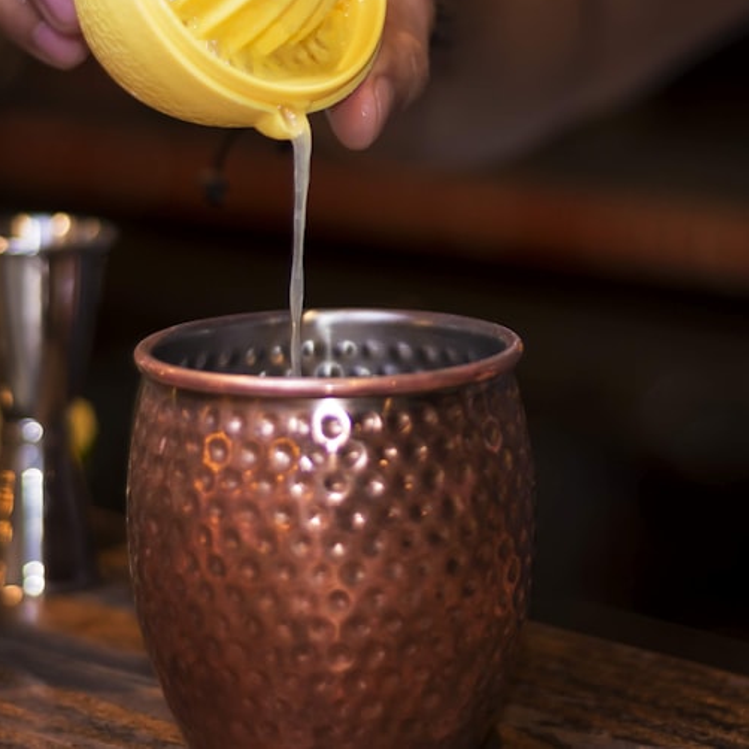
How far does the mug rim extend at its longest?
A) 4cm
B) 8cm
B
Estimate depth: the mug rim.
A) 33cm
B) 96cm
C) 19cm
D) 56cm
D
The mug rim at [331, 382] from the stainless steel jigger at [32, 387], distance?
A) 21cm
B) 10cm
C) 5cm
A
